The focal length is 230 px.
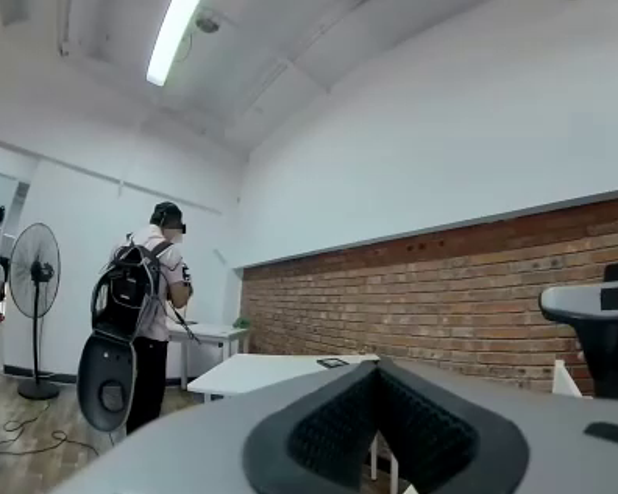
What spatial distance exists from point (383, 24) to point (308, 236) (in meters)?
1.807

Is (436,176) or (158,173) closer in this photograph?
(436,176)

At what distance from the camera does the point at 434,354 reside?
1.002 m

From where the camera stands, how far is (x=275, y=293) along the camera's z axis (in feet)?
7.571

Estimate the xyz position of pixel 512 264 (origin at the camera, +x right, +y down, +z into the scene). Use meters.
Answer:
(0.880, 0.085, 0.782)

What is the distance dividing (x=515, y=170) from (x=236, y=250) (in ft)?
9.361

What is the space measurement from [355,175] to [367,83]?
34.36 inches

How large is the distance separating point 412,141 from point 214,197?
2.627m

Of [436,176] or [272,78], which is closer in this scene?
[436,176]

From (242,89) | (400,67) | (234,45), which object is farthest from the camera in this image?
(242,89)

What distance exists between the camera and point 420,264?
3.836 ft

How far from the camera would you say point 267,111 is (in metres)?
2.554

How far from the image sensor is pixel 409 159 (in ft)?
3.881

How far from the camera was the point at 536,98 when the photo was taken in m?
0.640

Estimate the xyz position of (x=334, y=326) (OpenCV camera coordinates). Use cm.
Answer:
(16.5, 55.7, 159.9)

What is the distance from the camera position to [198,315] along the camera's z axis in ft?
8.904

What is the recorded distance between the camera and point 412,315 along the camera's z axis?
1.147m

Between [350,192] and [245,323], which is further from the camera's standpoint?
[245,323]

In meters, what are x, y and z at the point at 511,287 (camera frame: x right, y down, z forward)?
(0.859, 0.190, 0.771)

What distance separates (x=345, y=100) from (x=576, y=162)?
69.66 inches

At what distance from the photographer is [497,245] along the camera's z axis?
853mm

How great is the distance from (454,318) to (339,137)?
5.018ft

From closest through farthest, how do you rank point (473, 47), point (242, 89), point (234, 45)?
1. point (473, 47)
2. point (234, 45)
3. point (242, 89)
